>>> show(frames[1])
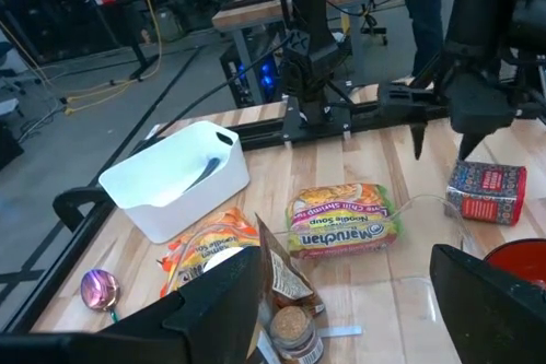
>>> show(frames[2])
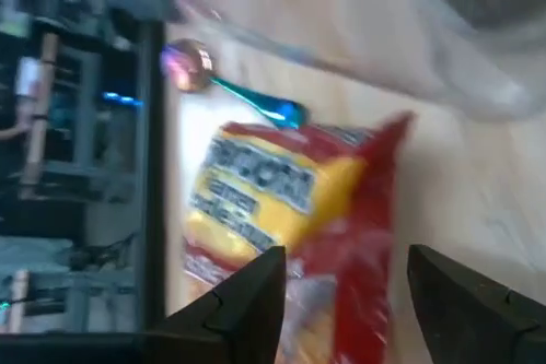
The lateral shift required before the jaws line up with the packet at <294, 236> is 1.8 centimetres left.
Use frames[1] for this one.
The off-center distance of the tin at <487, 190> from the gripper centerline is 18.4 centimetres right.
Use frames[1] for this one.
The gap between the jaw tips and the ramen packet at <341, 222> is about 30.8 centimetres.
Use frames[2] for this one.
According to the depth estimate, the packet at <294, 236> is 11.6 centimetres from the camera.
